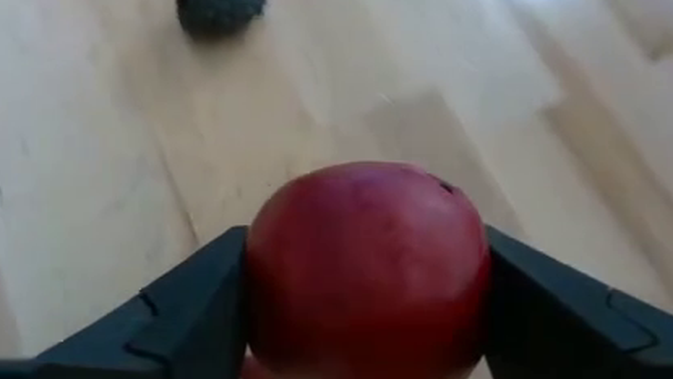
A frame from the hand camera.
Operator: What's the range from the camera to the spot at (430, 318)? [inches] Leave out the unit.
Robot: 3.1
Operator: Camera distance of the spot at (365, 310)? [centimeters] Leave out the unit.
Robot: 7.8
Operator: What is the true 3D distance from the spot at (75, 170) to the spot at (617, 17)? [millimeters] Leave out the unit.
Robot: 195
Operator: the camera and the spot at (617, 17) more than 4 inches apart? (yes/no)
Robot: Yes
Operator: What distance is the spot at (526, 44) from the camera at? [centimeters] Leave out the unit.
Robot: 18.5
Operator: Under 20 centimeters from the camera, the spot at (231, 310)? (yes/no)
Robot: Yes
